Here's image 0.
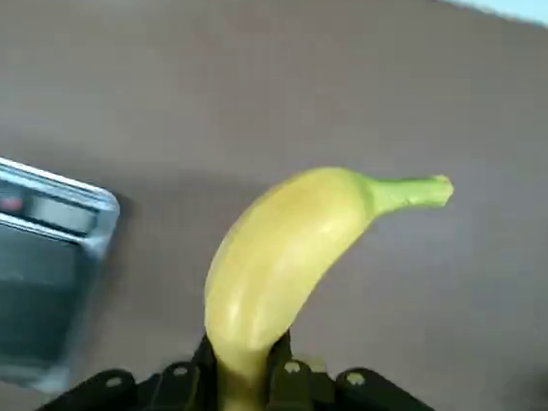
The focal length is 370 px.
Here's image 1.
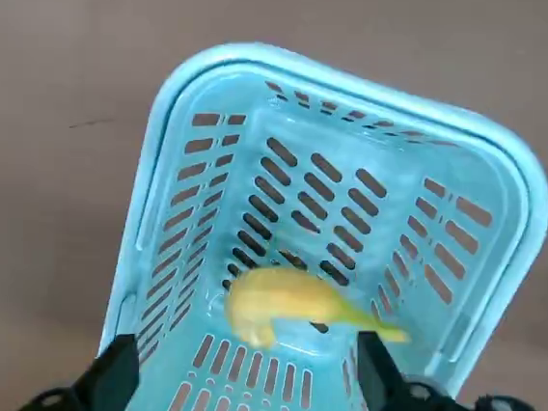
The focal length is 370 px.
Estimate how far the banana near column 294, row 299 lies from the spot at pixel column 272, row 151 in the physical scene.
5.1 inches
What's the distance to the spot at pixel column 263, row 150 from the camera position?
13.0 inches
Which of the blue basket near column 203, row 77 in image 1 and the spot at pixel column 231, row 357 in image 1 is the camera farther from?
the spot at pixel column 231, row 357 in image 1
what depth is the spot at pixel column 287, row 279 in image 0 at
4.7 inches
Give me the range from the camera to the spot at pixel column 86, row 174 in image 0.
15.2 inches
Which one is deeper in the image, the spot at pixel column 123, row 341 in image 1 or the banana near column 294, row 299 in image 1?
the banana near column 294, row 299 in image 1
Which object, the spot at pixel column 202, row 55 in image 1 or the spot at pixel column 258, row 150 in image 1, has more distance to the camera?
the spot at pixel column 258, row 150 in image 1
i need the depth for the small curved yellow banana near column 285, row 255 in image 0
4.6 inches
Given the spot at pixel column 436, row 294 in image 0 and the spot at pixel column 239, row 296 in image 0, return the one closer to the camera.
the spot at pixel column 239, row 296 in image 0
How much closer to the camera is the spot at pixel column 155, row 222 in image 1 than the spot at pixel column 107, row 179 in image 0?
6.8 inches
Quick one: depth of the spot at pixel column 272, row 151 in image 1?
13.0 inches
